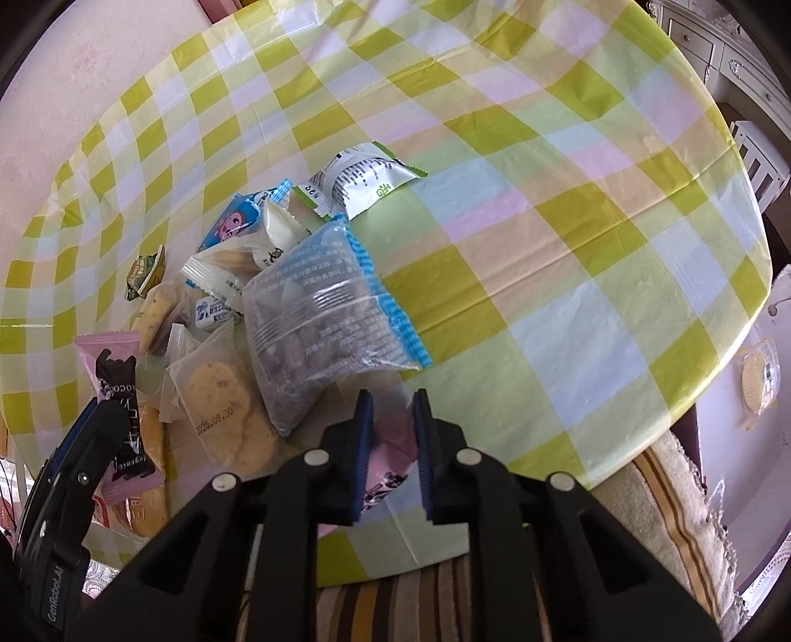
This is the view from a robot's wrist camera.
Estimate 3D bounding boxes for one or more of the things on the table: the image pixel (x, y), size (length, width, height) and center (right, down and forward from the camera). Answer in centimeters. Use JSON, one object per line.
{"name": "clear blue-edged snack bag", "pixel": [321, 314], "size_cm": [7.6, 7.0, 4.6], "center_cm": [-3.6, 0.5, 13.5]}

